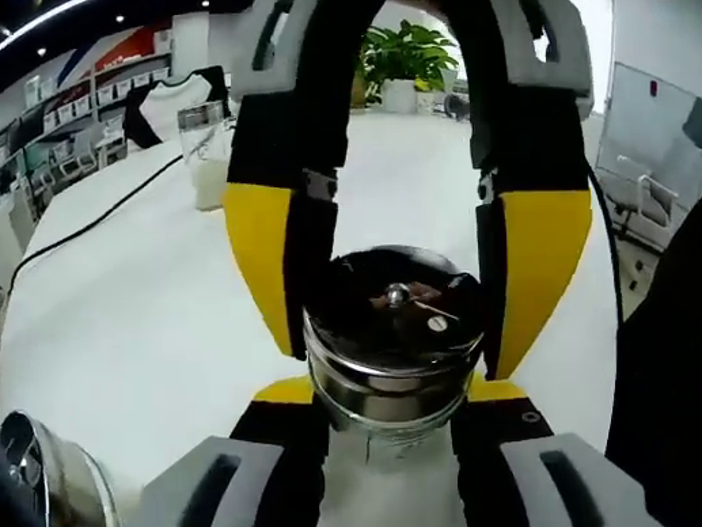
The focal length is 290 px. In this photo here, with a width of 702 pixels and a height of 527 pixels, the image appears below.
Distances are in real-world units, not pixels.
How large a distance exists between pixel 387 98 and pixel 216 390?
1018mm

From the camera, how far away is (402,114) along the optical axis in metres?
0.90

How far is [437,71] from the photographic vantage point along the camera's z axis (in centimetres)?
82.4

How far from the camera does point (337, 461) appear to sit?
0.10 m

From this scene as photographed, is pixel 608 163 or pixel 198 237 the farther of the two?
pixel 608 163

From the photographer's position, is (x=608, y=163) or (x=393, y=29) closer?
(x=608, y=163)

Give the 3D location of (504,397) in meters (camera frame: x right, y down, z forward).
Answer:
(0.048, 0.045, 0.076)

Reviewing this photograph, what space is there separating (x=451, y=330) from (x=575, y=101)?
0.192 ft

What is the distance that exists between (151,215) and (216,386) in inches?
11.51

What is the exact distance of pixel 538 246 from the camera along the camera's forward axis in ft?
0.15

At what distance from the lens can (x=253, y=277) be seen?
0.231ft

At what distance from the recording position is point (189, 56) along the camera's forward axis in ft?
10.14

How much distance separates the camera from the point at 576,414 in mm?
101

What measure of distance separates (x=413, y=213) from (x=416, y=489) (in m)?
0.24

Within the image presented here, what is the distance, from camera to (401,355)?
56 millimetres

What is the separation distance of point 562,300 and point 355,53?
0.21m

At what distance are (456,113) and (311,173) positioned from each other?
39.24 inches

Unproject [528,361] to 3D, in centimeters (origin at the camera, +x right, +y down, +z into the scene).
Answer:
(10.0, 5.9, 13.5)

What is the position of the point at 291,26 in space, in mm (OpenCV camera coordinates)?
(-18, -58, 52)

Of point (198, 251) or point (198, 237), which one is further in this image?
point (198, 237)

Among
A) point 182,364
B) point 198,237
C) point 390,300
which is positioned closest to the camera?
point 390,300

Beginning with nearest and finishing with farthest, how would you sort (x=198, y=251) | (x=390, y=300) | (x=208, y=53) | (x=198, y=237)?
(x=390, y=300), (x=198, y=251), (x=198, y=237), (x=208, y=53)

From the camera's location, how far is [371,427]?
0.225 feet
